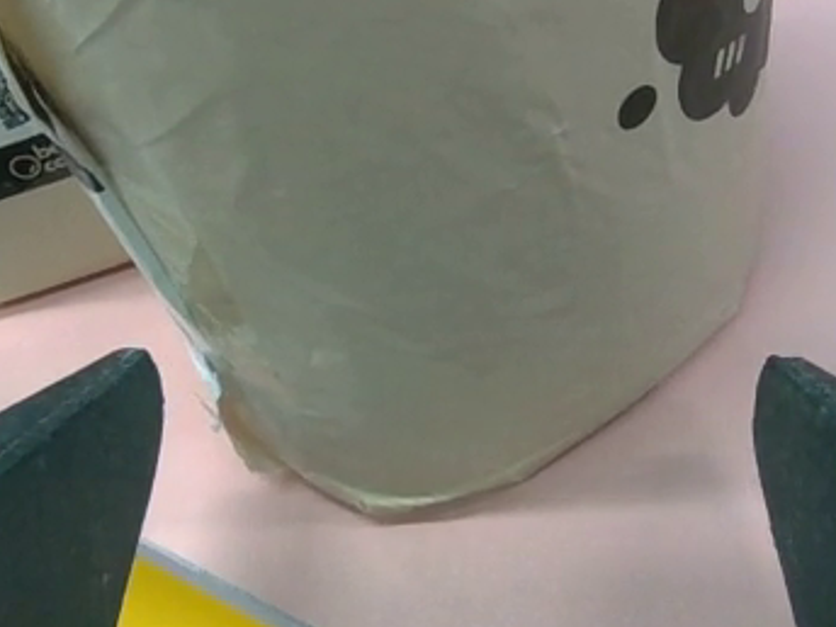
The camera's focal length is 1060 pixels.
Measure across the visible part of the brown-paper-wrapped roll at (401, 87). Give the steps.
Physical size ≈ 8.9 cm
Edge pixels: (23, 87), (757, 87)
Apparent size = 757 - 23 = 734 px
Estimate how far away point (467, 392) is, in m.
0.145
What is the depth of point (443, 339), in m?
0.136
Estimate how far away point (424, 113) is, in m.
0.108
